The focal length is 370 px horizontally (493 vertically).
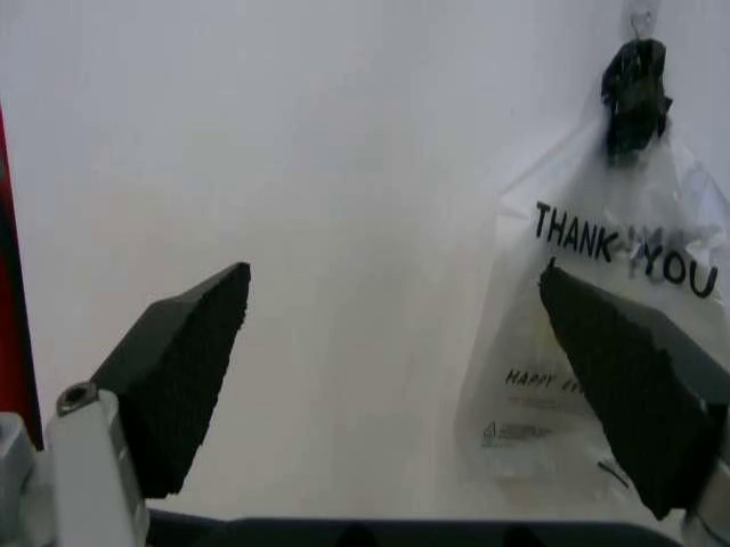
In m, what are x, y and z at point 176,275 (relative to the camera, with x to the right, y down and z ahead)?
(-0.260, 0.000, 0.506)

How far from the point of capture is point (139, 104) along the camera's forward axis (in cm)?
46.8

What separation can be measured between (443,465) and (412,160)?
329mm

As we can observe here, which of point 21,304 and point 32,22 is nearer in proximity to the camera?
point 32,22

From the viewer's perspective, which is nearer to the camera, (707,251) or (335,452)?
(707,251)

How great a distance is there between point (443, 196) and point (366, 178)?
0.10m

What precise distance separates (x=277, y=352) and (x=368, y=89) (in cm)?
29.0

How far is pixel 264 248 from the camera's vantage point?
49.4 cm

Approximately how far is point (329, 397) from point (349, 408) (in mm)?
32

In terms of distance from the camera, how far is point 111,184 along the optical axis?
1.602 ft

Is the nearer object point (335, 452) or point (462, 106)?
point (462, 106)

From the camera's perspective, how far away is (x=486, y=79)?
445mm

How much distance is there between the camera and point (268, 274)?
1.641 ft

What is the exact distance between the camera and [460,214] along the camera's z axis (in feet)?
1.56

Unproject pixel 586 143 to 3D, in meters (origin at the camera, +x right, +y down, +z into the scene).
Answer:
(0.260, -0.117, 0.432)

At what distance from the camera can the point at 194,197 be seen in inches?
19.14

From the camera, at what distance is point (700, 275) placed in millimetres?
424

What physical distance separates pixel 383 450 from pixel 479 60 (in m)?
0.41

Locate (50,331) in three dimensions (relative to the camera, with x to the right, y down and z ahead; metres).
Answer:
(-0.458, 0.061, 0.531)

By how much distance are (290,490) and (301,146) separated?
0.38 metres

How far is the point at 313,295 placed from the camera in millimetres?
502
